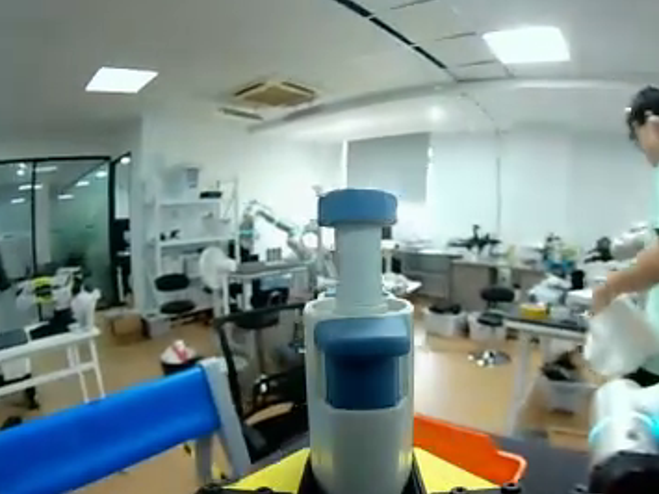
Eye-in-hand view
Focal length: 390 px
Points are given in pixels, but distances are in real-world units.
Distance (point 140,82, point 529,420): 166 inches
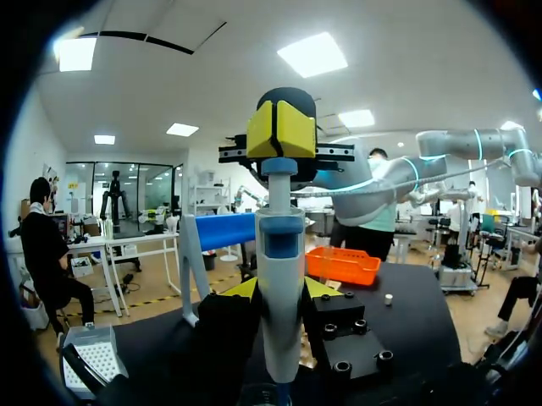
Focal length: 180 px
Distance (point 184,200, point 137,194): 67 inches
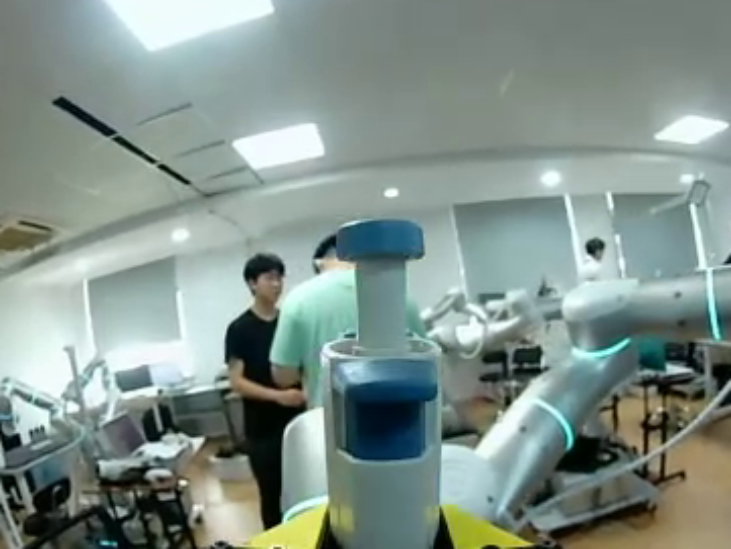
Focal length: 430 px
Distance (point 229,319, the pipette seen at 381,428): 220 inches
